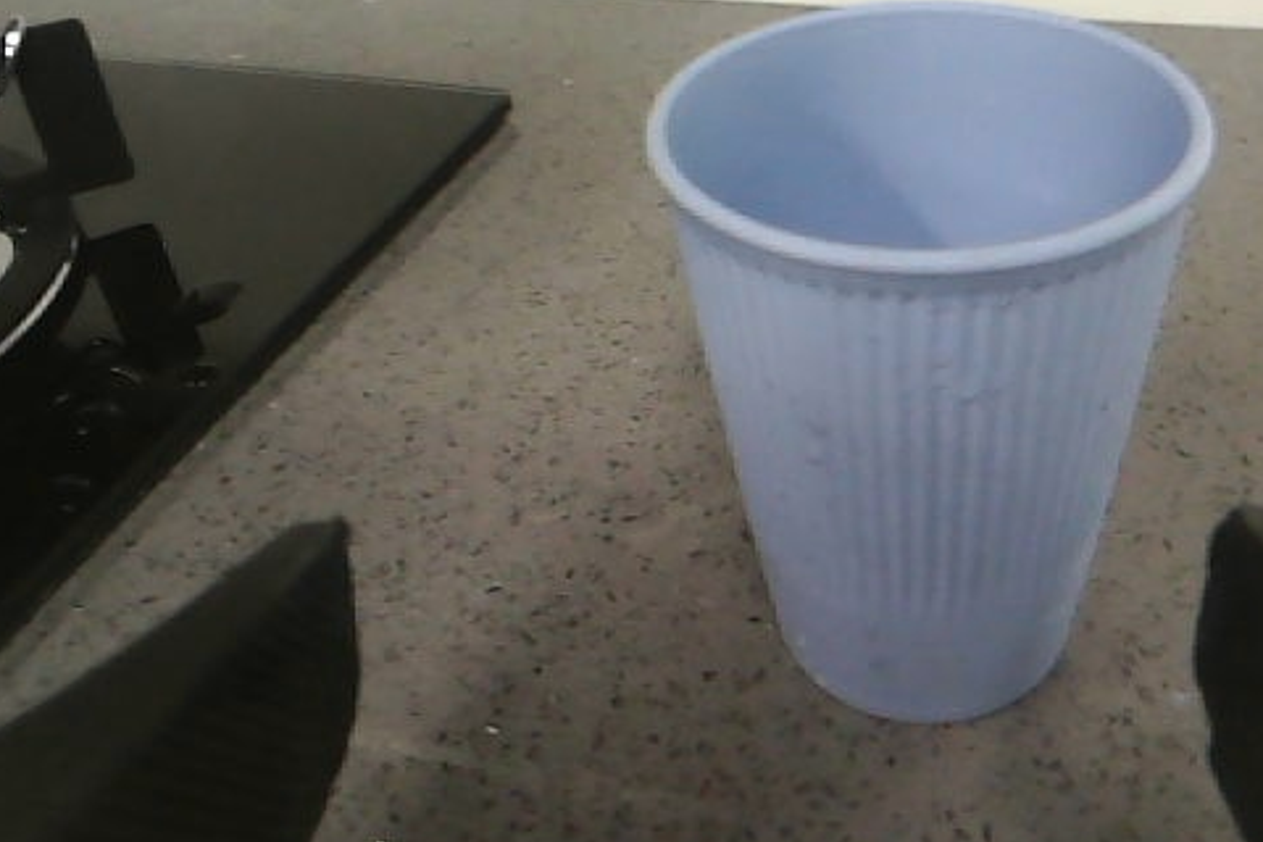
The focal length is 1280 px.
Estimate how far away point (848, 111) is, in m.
0.230
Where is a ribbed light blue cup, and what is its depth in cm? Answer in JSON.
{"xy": [932, 193], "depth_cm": 23.5}
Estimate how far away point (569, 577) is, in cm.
26.1
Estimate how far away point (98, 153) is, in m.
0.371
